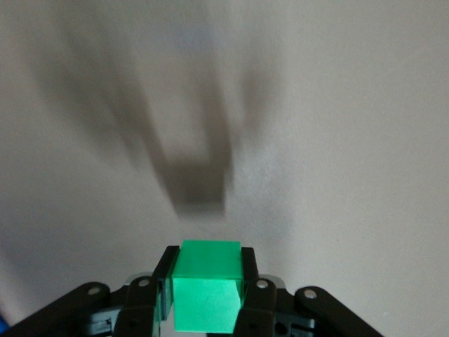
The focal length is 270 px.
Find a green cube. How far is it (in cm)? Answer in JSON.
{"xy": [208, 273], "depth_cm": 12.8}
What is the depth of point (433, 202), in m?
0.209
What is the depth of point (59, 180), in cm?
18.5
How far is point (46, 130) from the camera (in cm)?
16.8
